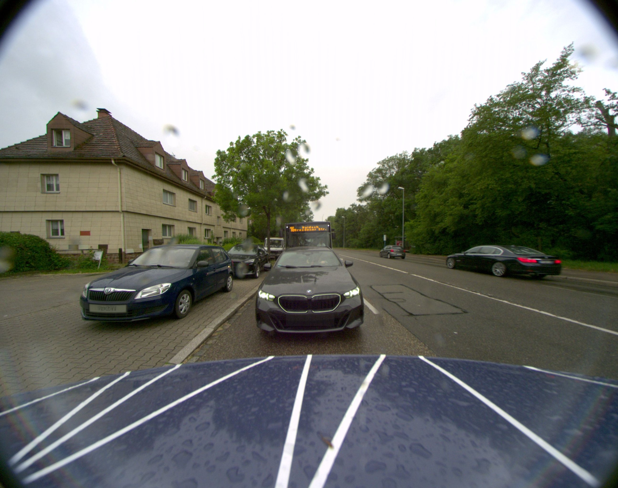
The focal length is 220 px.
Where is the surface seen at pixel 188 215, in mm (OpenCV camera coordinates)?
(-11161, -2840, 19856)

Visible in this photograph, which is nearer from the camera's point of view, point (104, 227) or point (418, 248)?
point (104, 227)

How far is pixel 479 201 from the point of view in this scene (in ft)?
66.8

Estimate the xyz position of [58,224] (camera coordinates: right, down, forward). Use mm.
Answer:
(-15162, -1308, 13055)

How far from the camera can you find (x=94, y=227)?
12864 millimetres

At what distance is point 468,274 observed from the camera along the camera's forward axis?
11.0 m

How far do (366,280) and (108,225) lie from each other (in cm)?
1507

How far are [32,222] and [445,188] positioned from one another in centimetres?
3236

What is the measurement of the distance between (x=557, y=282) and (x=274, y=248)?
17070 millimetres

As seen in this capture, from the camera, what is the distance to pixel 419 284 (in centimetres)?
838

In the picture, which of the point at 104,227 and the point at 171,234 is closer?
the point at 104,227

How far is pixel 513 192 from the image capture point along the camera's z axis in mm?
14726

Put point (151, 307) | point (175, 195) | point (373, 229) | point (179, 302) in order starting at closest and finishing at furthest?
point (151, 307) < point (179, 302) < point (175, 195) < point (373, 229)

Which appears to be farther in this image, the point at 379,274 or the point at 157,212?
the point at 157,212

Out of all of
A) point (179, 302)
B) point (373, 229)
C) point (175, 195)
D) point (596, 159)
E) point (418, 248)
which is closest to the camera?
point (179, 302)

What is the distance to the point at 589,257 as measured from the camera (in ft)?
47.9

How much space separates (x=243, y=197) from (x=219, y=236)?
15.8 m

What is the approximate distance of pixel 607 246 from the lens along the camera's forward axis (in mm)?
12326

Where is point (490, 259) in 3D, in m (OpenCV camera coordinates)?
(8.62, 0.61, 10.40)

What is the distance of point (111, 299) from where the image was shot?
11.5 ft

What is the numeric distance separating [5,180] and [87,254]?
6055mm

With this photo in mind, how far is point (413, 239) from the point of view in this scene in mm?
33502

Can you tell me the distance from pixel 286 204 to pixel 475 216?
743 inches
